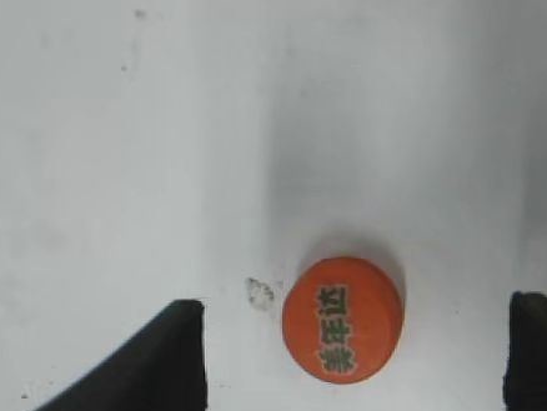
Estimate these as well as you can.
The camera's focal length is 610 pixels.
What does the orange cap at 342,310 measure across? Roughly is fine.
Around 0.03 m

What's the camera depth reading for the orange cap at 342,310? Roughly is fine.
Around 0.14 m

